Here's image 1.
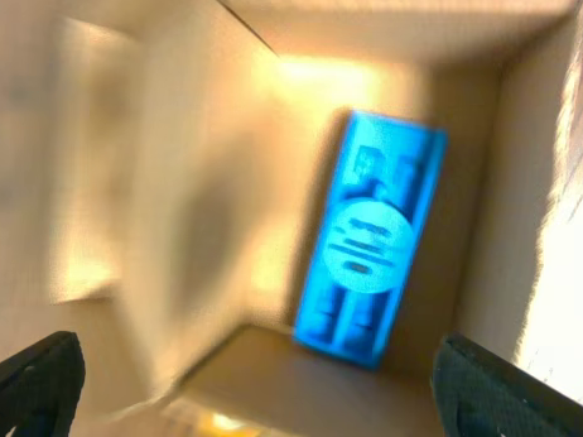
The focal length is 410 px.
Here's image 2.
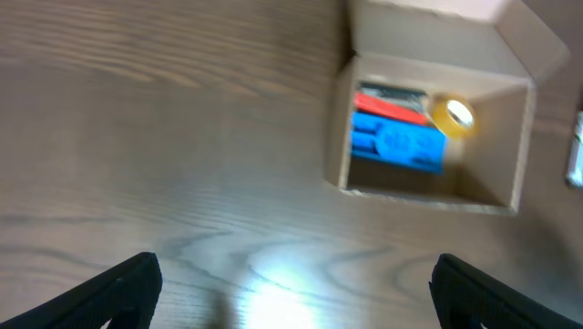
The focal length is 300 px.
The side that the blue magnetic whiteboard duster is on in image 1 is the right.
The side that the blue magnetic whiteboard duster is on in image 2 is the right.
